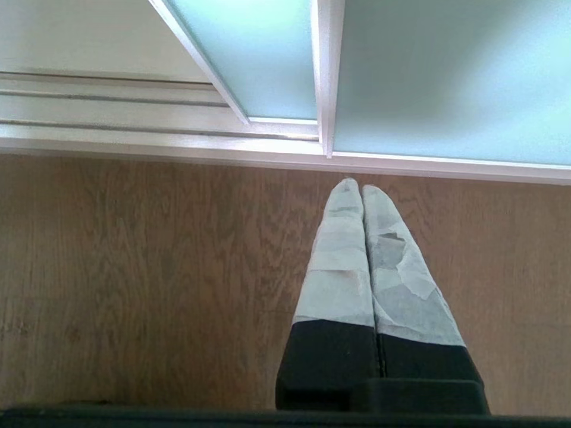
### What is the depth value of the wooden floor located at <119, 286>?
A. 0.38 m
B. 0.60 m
B.

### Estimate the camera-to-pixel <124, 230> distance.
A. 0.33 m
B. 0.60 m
B.

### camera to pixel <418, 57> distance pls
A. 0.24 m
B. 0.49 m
A.

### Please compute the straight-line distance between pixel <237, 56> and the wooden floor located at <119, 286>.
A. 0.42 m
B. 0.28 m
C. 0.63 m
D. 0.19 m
A.

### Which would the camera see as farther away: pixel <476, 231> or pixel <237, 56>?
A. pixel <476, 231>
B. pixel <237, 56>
A.

